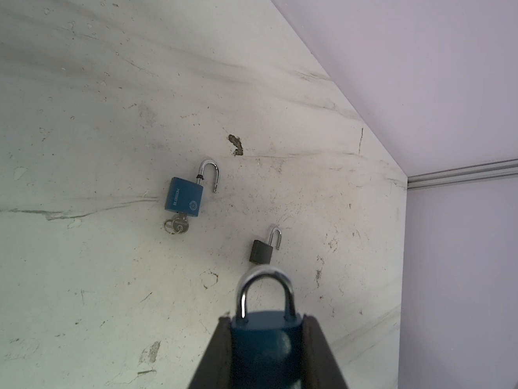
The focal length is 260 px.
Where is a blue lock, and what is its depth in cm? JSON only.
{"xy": [185, 191], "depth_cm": 29.7}
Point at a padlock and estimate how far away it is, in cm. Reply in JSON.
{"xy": [266, 333], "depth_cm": 8.3}
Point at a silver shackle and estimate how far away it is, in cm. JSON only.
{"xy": [248, 279], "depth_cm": 9.0}
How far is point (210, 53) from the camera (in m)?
0.364
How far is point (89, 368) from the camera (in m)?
0.230
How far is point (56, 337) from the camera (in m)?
0.218
